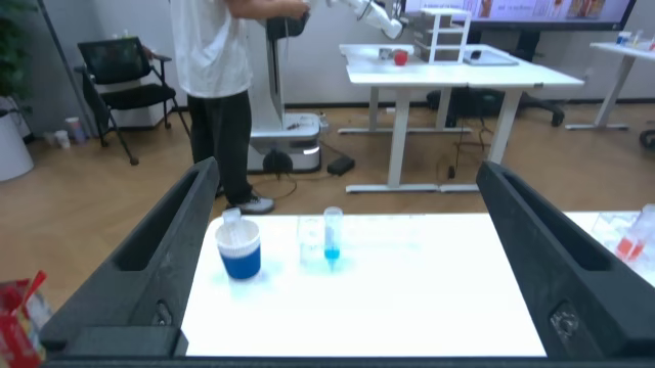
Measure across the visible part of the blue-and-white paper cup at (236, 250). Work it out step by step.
True size ≈ 6.4 cm
Edge pixels: (220, 254), (260, 246)
Size in the image = √((260 - 220)² + (254 - 246)²) = 41 px
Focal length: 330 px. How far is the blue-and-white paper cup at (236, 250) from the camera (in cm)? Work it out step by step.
Depth = focal length × true size / size in the image = 330 × 6.4 / 41 = 51.5 cm
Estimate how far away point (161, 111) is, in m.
3.178
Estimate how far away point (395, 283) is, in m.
0.564
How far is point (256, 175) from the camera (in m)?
2.302
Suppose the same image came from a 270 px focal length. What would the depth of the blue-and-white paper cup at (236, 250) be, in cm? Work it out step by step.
Depth = focal length × true size / size in the image = 270 × 6.4 / 41 = 42.1 cm
